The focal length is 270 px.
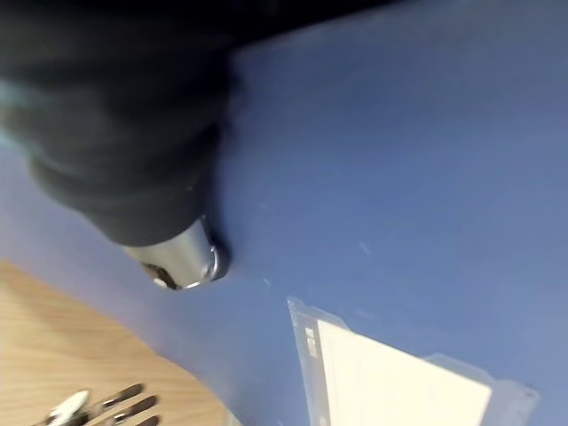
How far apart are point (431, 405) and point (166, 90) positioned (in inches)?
5.00

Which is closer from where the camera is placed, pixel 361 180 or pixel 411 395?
pixel 361 180

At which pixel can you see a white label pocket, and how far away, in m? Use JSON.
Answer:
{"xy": [390, 382], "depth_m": 0.096}

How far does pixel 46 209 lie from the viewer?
0.14m

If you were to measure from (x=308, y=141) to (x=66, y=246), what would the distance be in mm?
170

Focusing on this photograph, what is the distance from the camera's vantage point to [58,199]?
0.07 meters

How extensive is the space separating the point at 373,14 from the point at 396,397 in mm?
117

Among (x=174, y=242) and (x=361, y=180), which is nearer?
(x=361, y=180)

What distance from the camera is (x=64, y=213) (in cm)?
13.6

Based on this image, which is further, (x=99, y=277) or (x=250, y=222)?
(x=99, y=277)

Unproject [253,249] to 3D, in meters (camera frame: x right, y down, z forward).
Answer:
(-0.008, 0.009, 0.093)

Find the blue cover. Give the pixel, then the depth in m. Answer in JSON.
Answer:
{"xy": [398, 159], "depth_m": 0.055}

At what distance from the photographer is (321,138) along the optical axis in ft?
0.20

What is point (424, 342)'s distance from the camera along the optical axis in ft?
0.26

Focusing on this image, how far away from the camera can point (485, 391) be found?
3.13 inches

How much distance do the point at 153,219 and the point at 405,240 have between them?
0.07 meters

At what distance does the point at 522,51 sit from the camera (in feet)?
0.13

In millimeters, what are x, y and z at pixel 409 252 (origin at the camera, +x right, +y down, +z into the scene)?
(33, 7, 66)

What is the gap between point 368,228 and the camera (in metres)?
0.07
